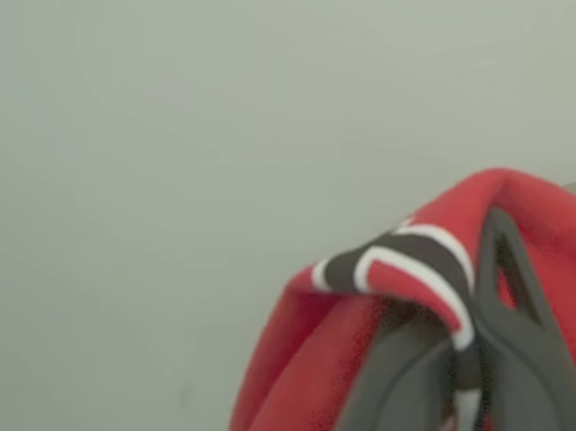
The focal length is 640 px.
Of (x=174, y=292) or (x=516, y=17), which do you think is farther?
(x=174, y=292)

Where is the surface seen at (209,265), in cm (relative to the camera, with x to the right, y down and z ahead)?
(-7.5, 5.0, 68.4)

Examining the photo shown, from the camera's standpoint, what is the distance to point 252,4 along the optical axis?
582 millimetres

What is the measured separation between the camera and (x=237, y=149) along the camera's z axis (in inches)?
25.02

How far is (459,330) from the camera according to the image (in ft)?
0.267

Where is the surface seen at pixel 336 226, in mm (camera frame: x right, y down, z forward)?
(50, 11, 670)

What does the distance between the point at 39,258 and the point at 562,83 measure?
53.7 cm

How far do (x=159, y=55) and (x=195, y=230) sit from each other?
6.73 inches

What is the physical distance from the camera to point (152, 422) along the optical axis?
758 mm

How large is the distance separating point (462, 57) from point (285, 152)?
0.634ft

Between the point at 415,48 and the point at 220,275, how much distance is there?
30.1cm

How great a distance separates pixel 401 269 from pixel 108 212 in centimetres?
59.9

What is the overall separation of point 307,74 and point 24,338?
0.386m

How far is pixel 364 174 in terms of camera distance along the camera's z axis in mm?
648

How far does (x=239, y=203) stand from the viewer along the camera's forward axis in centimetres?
65.7

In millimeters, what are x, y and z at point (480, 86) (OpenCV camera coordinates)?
(187, -128, 612)

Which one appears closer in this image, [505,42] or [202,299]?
[505,42]

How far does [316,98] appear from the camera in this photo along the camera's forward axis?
61.6 cm

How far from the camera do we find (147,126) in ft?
2.050

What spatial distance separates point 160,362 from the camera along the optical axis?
0.728 m
